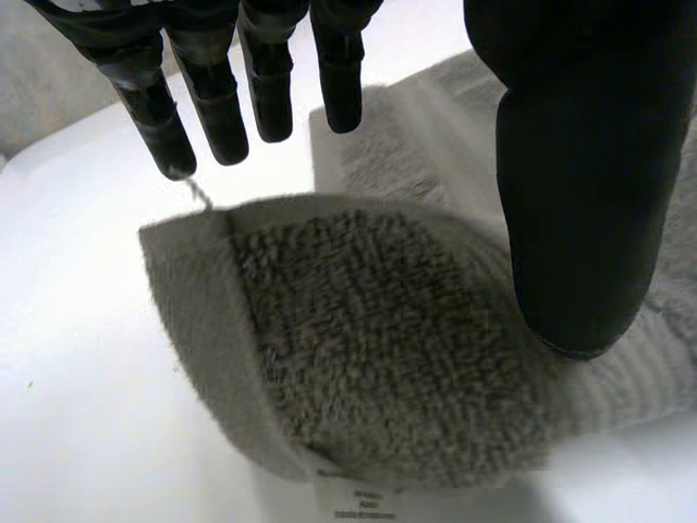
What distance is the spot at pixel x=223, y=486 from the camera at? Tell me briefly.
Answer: 23.1cm.
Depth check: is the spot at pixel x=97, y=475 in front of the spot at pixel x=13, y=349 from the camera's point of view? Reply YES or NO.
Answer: YES.
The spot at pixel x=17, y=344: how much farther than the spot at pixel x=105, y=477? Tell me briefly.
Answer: That's about 7.3cm.
